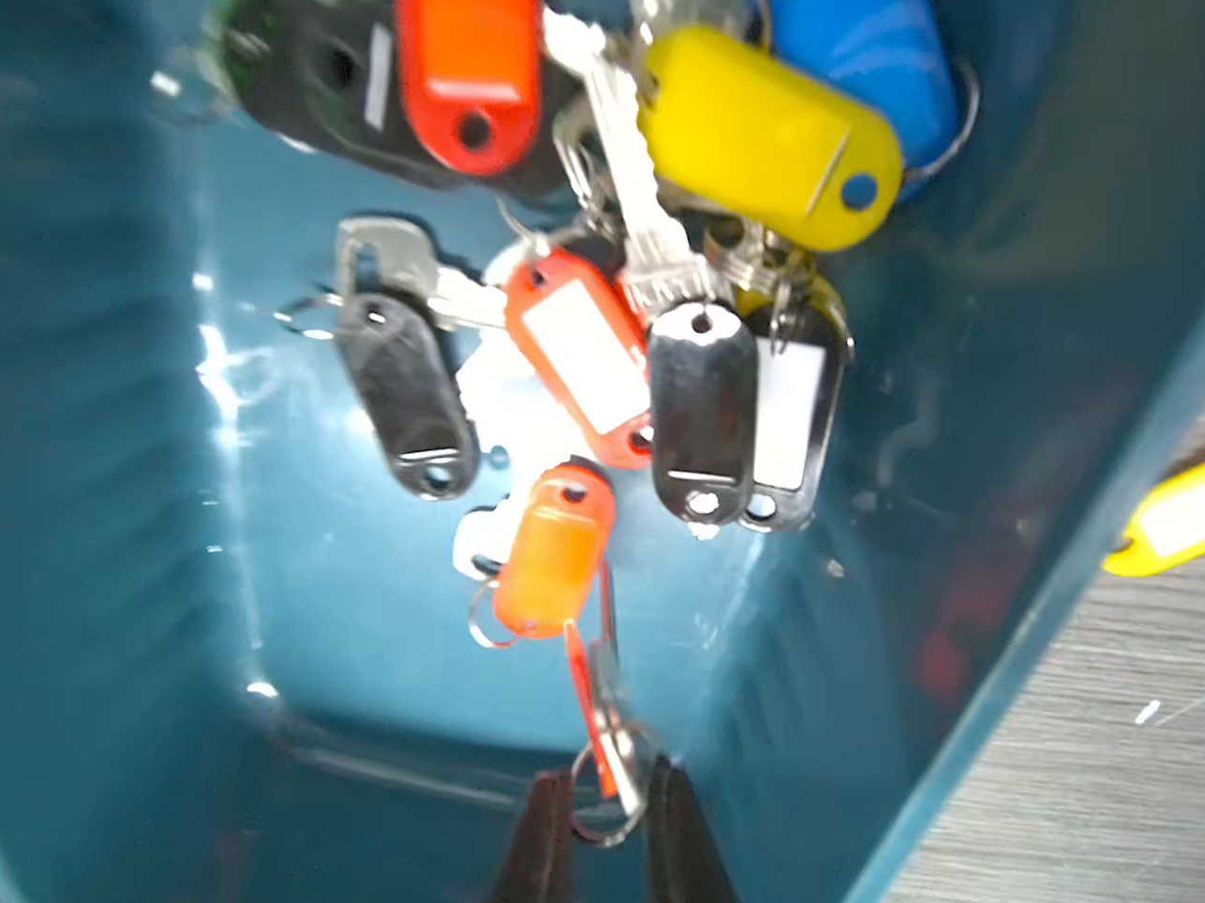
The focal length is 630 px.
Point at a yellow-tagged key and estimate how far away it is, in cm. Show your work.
Position in the image: (776, 146)
Edges: (654, 86), (892, 203)
Span in the image = √((892 - 654)² + (203 - 86)²) = 265 px
Real span ≈ 4.2 cm
Distance = focal length × real span / span in the image = 630 × 4.2 / 265 = 10.0 cm
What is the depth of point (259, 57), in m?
0.103
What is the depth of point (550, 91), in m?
0.105
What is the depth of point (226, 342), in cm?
13.2
